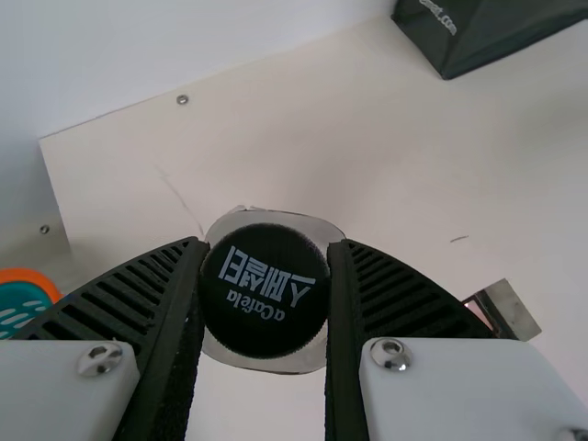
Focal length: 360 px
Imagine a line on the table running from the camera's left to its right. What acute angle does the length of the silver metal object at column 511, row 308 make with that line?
63°
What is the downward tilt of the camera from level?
69°
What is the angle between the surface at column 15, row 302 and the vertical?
7°
